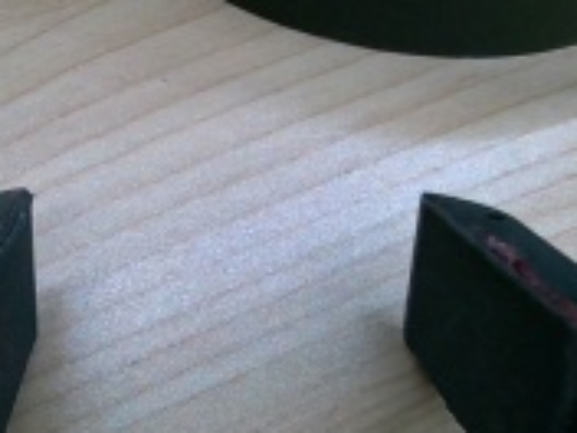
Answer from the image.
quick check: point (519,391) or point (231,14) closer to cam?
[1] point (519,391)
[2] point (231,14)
[1] point (519,391)
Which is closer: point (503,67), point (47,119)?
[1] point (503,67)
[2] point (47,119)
[2] point (47,119)
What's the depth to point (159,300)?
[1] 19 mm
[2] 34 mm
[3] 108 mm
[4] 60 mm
[3] 108 mm
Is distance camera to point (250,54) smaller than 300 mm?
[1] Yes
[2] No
[1] Yes
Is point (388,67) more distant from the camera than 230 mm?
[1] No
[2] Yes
[1] No
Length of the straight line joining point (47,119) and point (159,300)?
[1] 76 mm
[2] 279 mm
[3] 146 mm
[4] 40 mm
[4] 40 mm
